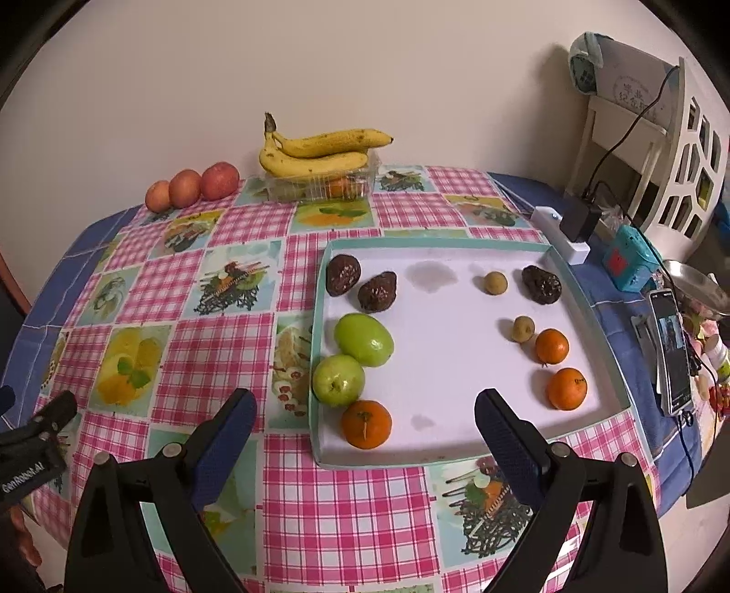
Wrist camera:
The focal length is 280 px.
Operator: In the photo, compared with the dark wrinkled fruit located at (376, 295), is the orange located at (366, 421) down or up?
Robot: down
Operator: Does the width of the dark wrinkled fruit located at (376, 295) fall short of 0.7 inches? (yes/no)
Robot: No.
